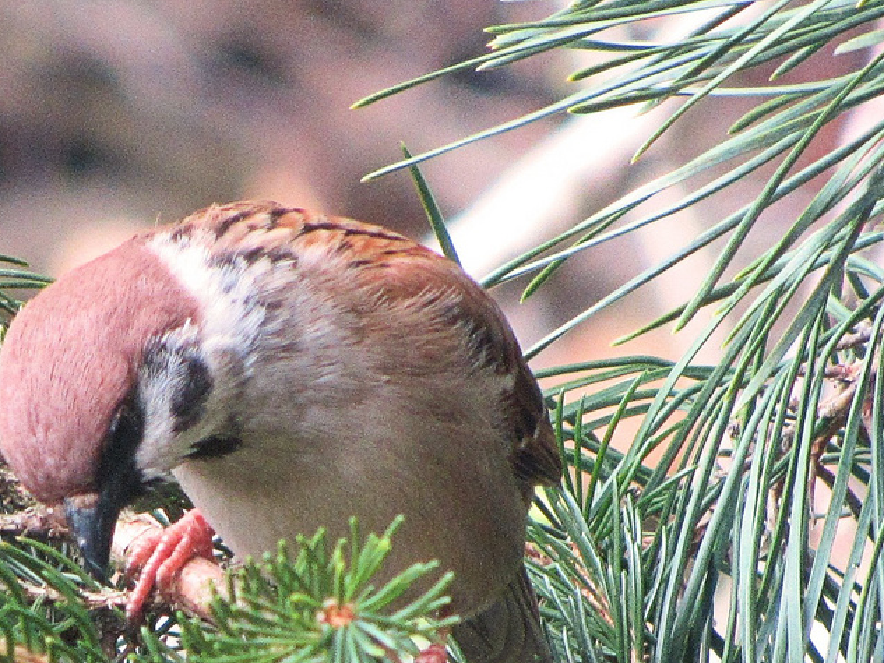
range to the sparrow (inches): 12
